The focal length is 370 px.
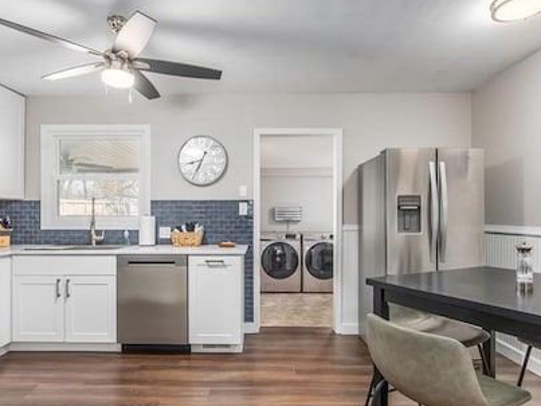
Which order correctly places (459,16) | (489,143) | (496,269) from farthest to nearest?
(489,143)
(459,16)
(496,269)

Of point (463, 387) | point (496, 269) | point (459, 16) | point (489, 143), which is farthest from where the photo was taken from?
point (489, 143)

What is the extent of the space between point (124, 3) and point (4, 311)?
8.04ft

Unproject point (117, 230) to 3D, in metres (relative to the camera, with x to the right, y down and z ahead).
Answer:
(-1.52, 0.28, 3.61)

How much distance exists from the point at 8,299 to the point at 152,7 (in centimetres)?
247

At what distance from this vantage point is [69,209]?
3635mm

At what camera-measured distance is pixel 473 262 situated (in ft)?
9.46

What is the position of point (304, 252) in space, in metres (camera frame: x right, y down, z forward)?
(0.50, 0.77, 5.74)

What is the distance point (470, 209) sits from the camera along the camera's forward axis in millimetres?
2902

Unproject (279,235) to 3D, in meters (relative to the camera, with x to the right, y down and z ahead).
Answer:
(0.13, 0.53, 5.81)

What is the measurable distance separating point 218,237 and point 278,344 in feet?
3.81

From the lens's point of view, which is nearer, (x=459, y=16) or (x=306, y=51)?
(x=459, y=16)

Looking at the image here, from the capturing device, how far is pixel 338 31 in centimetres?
251

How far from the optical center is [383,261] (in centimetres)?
297

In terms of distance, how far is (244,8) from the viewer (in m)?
2.21

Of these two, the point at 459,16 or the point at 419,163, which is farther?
the point at 419,163

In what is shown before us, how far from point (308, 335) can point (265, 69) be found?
242 cm

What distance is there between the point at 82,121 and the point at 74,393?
2532 mm

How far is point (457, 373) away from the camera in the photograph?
1082 mm

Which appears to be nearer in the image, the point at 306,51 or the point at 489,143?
the point at 306,51

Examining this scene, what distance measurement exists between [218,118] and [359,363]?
253 cm

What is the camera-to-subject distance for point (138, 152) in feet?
12.1

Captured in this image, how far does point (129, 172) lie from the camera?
3.68 meters
